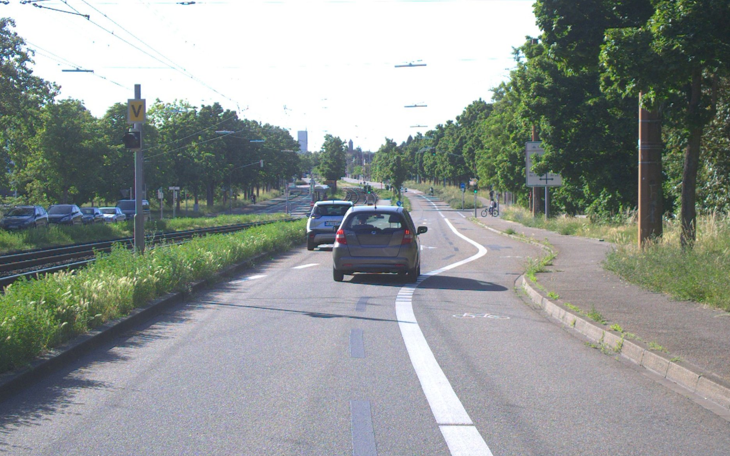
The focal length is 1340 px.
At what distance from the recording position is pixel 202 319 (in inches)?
707

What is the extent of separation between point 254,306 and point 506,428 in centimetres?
1144

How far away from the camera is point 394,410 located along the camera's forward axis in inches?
399

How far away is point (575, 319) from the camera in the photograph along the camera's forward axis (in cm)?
1810

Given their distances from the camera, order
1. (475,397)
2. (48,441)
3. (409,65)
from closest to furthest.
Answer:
(48,441)
(475,397)
(409,65)

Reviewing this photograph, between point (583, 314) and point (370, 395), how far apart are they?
7.69 meters

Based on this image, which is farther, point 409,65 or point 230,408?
point 409,65

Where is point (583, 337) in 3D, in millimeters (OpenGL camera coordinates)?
(2662, -1323, -16344)

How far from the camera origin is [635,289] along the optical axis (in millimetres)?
22750

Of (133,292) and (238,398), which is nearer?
(238,398)

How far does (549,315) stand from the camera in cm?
1984

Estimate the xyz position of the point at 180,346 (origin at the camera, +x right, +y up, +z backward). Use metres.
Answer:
(-2.01, -1.28, -14.60)

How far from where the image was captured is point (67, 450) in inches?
330

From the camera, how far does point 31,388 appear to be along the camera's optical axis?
10873mm

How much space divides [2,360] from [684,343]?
23.0ft

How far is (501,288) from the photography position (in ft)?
85.8

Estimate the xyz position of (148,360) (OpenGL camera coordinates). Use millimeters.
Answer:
(-2152, -1304, -13284)

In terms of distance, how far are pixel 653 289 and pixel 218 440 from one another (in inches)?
555

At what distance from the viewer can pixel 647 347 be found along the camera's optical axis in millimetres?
13760

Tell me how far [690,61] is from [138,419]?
48.2 ft

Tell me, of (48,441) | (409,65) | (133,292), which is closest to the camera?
(48,441)

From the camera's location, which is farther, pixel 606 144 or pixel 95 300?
pixel 606 144

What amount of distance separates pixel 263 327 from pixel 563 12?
34.8 ft
